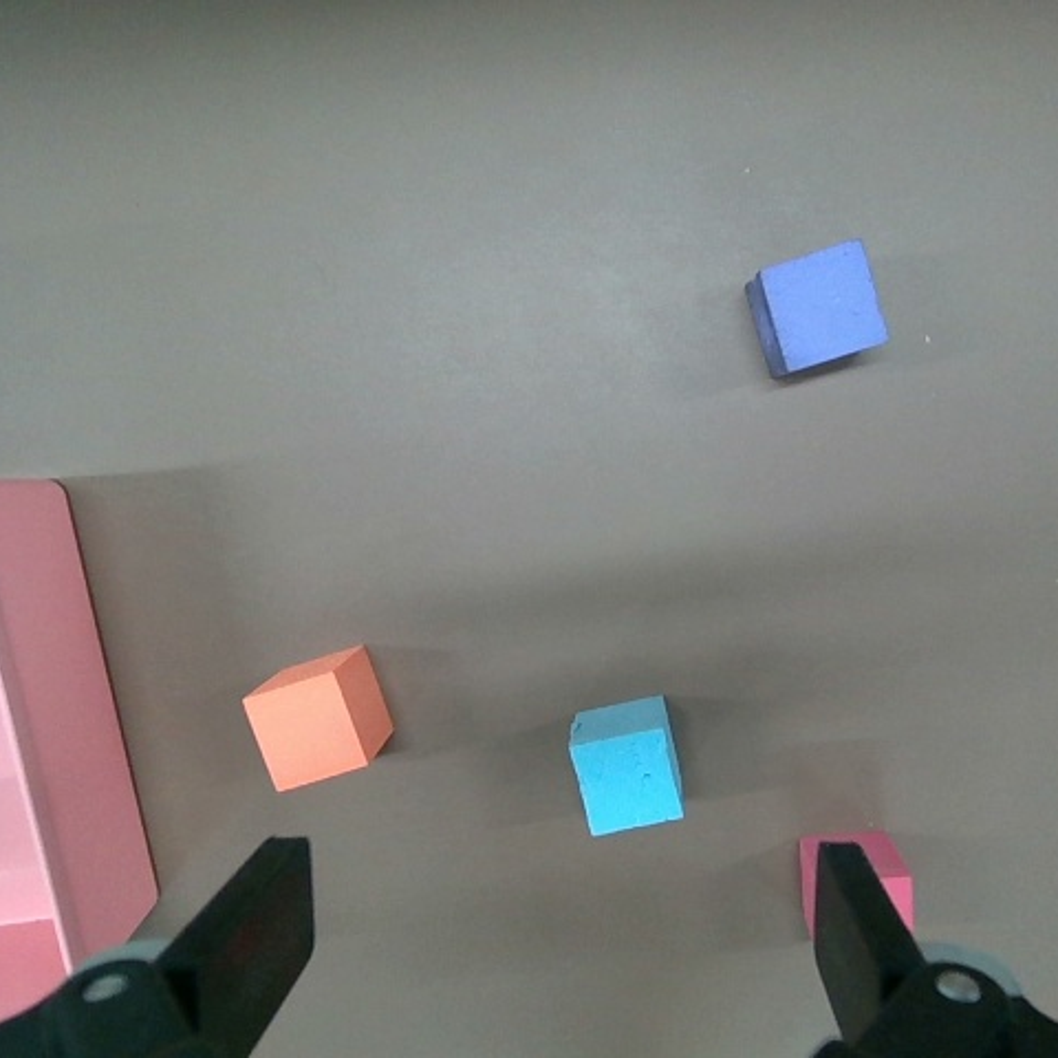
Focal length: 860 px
If the image's left-right axis were reversed, which side of the orange cube at (318, 717) would the sky-blue block at (622, 743) be on: right or left? Left
Which one, the sky-blue block at (622, 743) or the orange cube at (318, 717), is not the leftmost of the two? The sky-blue block
